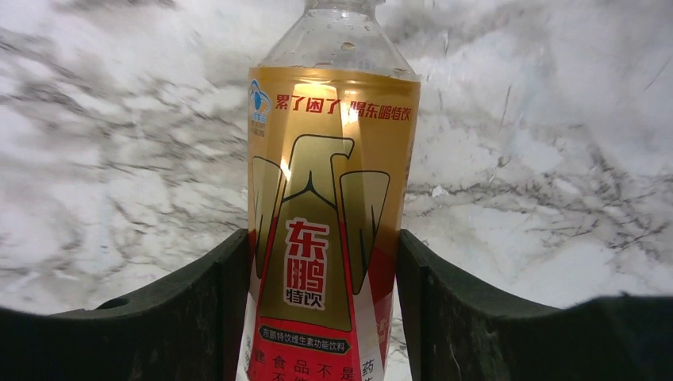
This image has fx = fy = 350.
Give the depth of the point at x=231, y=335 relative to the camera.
10.5 cm
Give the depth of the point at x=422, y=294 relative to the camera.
9.0 cm
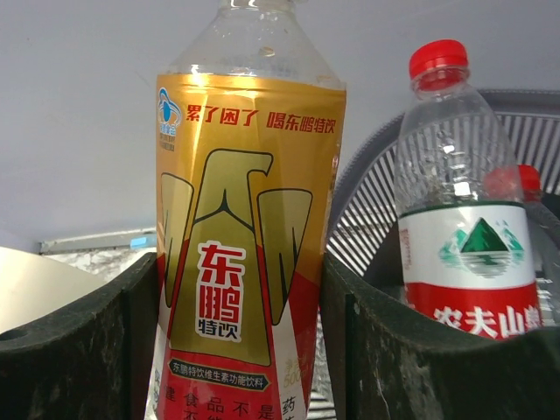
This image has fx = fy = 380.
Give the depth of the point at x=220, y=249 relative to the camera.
11.6 cm
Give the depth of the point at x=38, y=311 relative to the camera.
48.9 cm
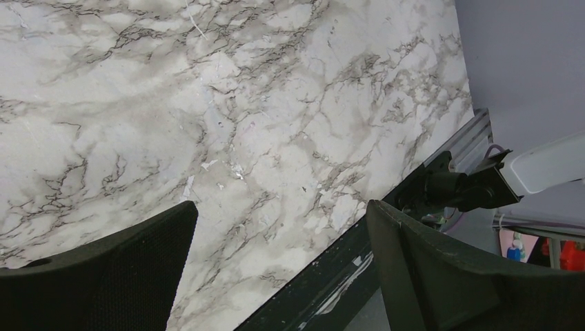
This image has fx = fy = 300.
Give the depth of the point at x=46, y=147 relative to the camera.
22.3 cm
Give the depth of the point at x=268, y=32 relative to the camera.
34.0 cm
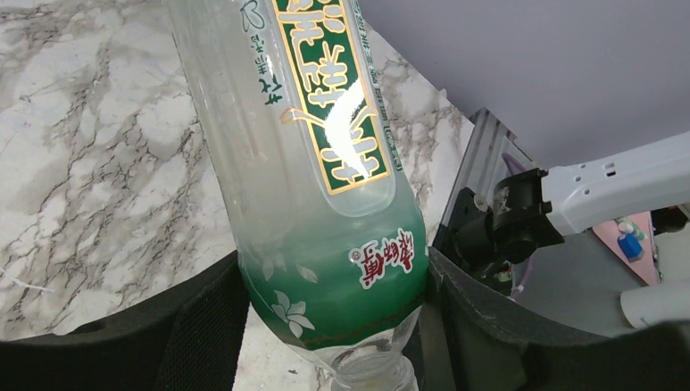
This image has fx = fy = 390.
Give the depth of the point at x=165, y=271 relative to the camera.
33.0 cm
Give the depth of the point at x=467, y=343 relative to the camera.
8.3 cm
